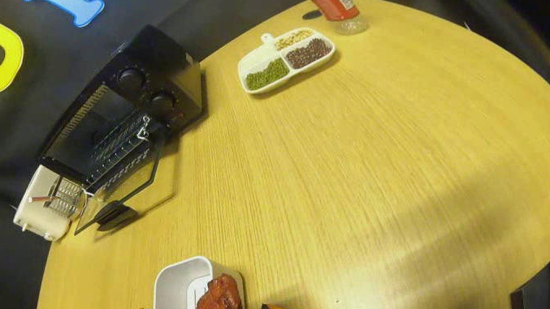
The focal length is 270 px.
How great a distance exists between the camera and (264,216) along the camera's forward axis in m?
0.232

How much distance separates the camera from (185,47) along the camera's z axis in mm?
601

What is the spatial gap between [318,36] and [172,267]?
0.387 metres

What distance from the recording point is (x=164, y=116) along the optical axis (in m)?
0.381

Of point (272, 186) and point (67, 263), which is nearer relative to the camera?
point (272, 186)

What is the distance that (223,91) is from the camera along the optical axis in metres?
0.447

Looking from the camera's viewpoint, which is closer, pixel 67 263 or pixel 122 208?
pixel 122 208

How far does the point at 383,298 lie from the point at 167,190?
31.6 cm

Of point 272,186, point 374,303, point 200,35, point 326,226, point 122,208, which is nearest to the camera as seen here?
point 374,303

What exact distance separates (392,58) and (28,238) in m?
1.509

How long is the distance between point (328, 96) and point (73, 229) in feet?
2.185

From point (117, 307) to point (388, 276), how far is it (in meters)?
0.331

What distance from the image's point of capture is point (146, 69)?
1.058 ft

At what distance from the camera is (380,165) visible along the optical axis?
0.206 metres

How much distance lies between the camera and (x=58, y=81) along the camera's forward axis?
0.555 metres

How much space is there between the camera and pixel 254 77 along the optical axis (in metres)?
0.378

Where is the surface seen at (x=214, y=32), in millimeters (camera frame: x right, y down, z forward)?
(-123, -361, 592)

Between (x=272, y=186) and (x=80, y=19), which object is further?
(x=80, y=19)

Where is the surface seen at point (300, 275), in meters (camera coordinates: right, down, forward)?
(0.024, 0.100, 0.177)

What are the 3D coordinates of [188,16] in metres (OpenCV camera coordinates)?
(-0.177, -0.407, 0.554)

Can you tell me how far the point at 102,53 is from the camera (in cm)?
56.0

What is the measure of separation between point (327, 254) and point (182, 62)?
444mm

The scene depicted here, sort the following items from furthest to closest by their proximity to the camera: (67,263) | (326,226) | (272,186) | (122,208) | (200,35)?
(200,35) > (67,263) > (122,208) > (272,186) > (326,226)
